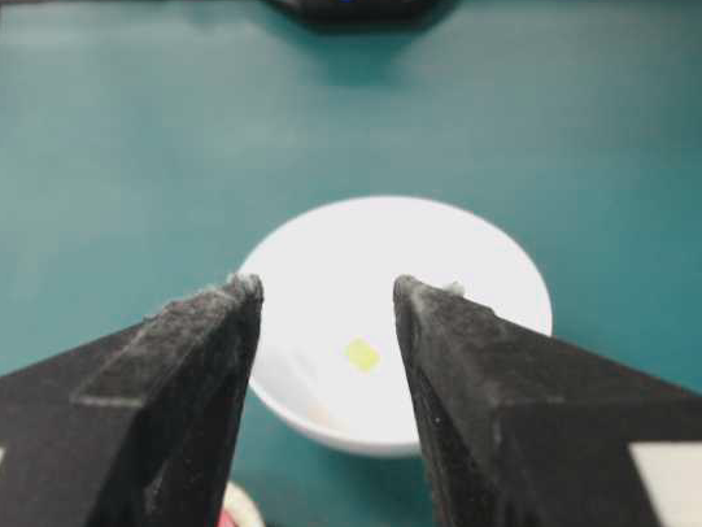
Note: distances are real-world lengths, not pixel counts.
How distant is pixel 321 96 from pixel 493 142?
13.7cm

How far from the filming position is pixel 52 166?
1.919 ft

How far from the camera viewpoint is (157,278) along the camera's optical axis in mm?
508

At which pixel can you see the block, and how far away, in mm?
[362, 353], 432 mm

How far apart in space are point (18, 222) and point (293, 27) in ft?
0.957

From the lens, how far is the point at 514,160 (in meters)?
0.582

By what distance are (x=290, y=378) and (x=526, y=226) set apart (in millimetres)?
202

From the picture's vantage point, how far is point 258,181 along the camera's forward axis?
22.45 inches

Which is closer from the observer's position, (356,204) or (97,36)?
(356,204)

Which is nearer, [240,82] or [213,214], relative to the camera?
[213,214]

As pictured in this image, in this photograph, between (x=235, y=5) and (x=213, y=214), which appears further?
(x=235, y=5)

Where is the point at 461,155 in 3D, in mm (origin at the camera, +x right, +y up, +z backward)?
(77, 75, -586)

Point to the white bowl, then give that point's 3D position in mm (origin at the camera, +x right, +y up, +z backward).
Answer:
(479, 253), at (68, 5, -446)

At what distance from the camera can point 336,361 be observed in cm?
43.8

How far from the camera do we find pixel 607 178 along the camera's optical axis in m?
0.567

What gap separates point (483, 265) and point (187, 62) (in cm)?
34.6

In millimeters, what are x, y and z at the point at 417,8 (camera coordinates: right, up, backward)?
(56, 215, -713)

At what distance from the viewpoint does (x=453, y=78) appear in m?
0.654

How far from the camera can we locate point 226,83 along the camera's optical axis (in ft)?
2.147
